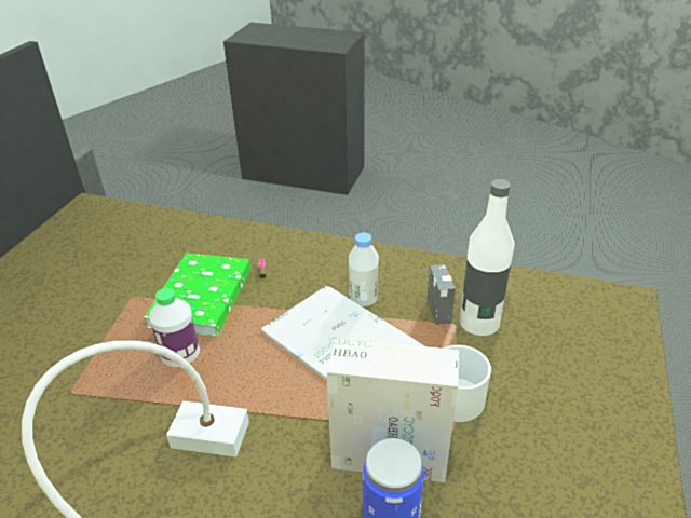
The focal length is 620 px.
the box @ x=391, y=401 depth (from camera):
0.814m.
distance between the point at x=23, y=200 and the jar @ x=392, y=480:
1.078m.
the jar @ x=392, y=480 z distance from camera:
0.752m.
